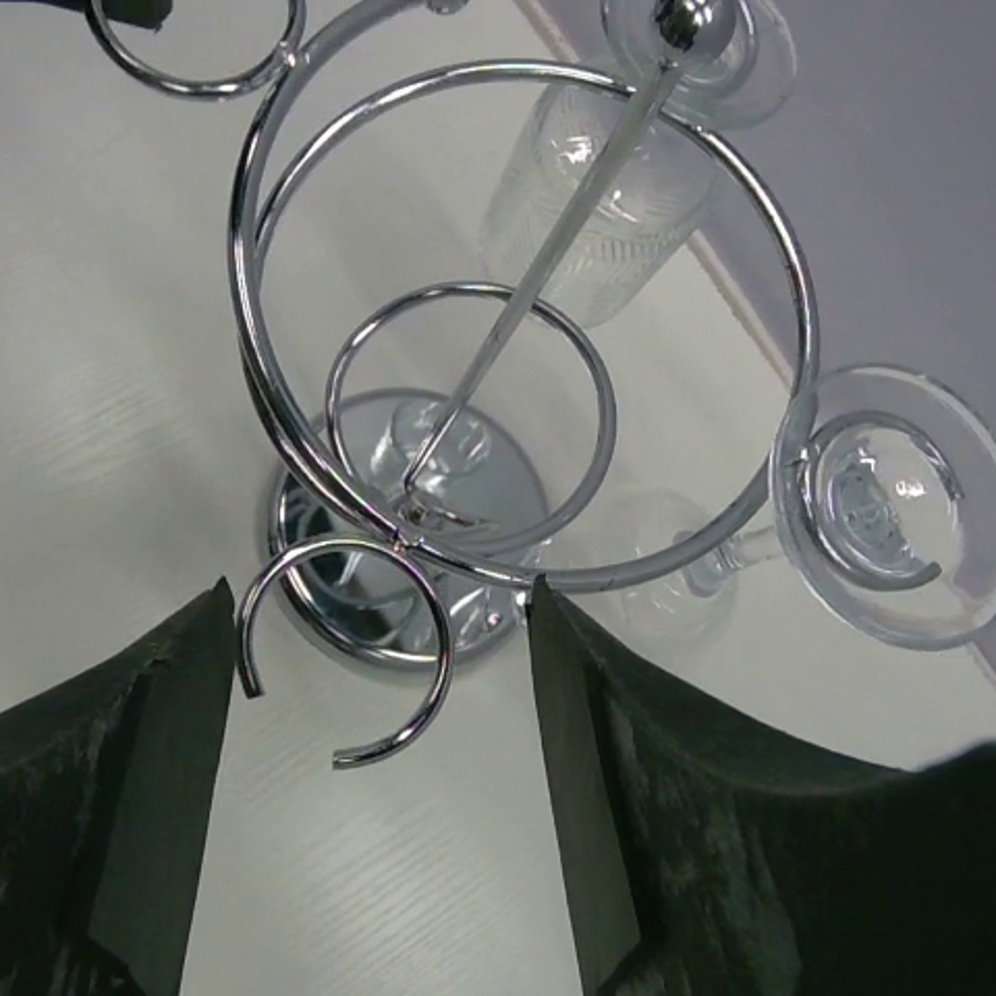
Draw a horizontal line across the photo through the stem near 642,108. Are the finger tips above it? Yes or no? no
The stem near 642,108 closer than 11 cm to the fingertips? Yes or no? no
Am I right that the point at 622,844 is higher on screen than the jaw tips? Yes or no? no
